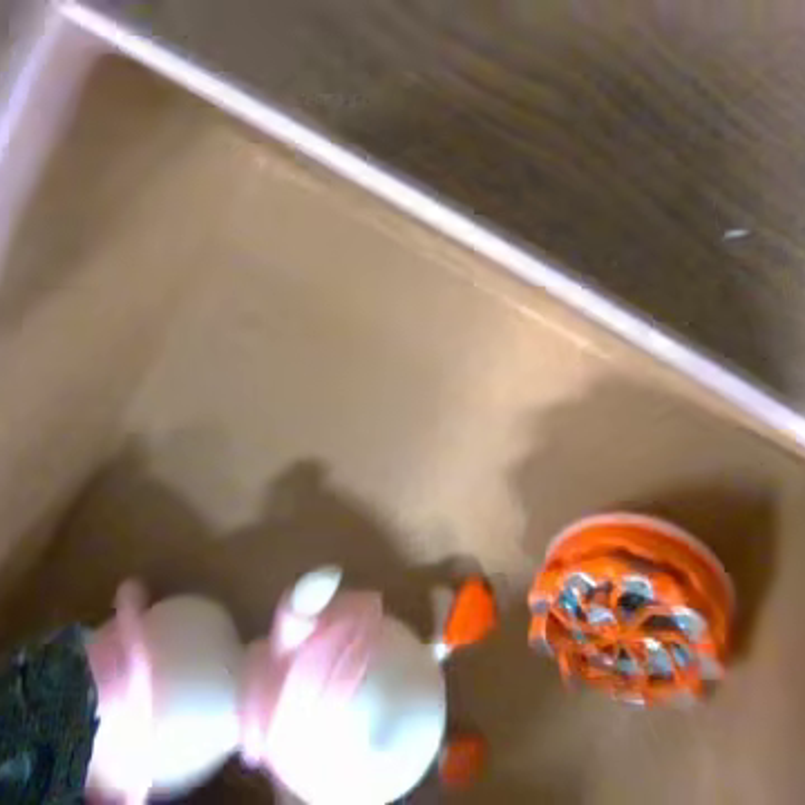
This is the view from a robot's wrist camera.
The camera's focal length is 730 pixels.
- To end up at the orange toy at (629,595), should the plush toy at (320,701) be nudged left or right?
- Right.
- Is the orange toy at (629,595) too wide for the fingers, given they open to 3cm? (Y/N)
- Y.
